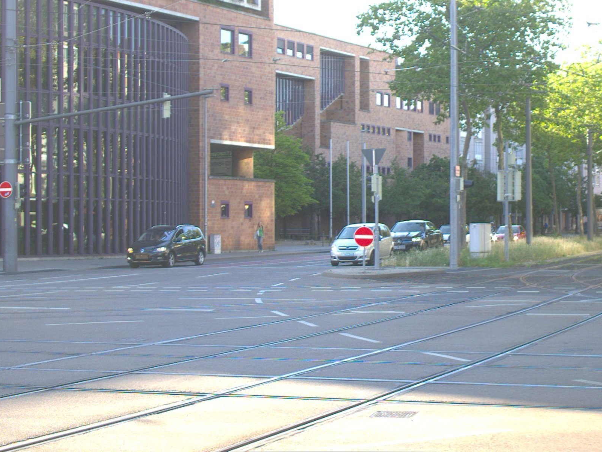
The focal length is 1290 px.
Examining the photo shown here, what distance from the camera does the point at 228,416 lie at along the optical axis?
35.5 feet

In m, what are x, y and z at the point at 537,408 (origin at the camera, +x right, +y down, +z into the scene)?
(2.05, 1.57, 11.17)

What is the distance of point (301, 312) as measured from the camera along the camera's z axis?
2412 centimetres

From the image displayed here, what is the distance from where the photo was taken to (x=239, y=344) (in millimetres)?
17518

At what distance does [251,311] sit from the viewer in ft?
79.6

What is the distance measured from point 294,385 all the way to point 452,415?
263 cm

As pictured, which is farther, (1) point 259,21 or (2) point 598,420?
(1) point 259,21

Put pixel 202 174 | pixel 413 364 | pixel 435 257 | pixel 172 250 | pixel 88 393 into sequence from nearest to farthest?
pixel 88 393 → pixel 413 364 → pixel 435 257 → pixel 172 250 → pixel 202 174

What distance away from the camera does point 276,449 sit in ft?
30.4

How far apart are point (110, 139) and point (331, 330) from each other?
4134 cm

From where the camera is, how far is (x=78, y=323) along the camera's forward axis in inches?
842

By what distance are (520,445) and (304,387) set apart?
151 inches

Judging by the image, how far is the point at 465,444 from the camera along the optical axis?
927cm

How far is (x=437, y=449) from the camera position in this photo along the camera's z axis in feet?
30.0

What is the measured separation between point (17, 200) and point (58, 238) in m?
2.73

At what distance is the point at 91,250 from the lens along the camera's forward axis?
58522 millimetres

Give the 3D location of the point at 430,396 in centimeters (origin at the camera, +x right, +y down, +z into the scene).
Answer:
(122, 159, 1214)

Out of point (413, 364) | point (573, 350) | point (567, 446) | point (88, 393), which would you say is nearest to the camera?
point (567, 446)

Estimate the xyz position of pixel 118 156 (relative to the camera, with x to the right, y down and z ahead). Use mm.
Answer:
(-8502, -3225, 60149)

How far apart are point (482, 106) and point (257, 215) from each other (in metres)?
22.9

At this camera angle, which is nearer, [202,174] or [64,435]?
[64,435]

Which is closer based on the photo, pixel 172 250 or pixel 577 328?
pixel 577 328

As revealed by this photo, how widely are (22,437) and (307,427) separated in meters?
2.20
